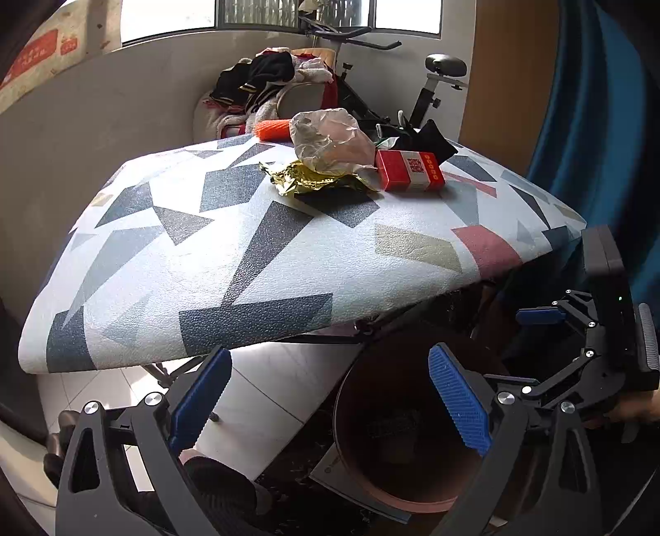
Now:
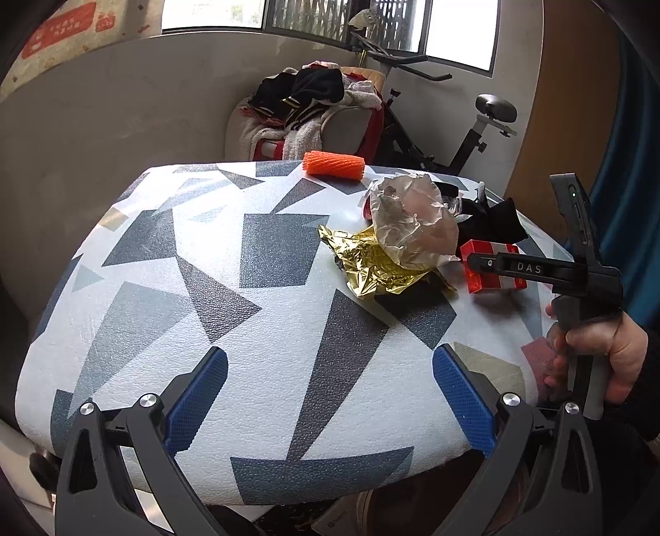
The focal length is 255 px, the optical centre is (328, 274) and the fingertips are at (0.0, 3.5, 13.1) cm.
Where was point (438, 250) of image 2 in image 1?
[354, 161]
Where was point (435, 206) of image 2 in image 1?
[349, 130]
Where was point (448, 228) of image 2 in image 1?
[363, 145]
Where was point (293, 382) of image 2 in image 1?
[232, 256]
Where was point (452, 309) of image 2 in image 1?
[376, 204]
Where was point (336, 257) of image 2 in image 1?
[271, 178]
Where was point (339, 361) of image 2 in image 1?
[269, 240]
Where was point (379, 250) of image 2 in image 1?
[304, 167]
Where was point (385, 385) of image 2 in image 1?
[307, 251]
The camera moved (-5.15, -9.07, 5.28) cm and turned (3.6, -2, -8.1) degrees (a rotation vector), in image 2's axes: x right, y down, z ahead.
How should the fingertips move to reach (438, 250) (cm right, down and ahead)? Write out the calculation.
In image 1: (354, 161)
Lens distortion: too large to triangulate
Depth by eye ≈ 24.7 cm
Right of the camera ≈ 11.5 cm
Down from the camera ≈ -2.5 cm
From the fingertips = (right, down, depth) - fingertips = (11.5, -2.5, 24.7) - (0.0, 3.5, 13.1) = (11.5, -6.0, 11.6) cm
Would closing now pinch that exact spot? no
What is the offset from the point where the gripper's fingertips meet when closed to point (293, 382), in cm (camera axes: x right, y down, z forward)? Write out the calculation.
In image 1: (232, 256)
Lens distortion: too large to triangulate
Depth by eye ≈ 16.8 cm
Right of the camera ≈ -2.5 cm
Down from the camera ≈ 7.7 cm
From the fingertips = (right, down, depth) - fingertips = (-2.5, 7.7, 16.8) - (0.0, 3.5, 13.1) = (-2.5, 4.2, 3.7) cm
Would closing now pinch that exact spot? no
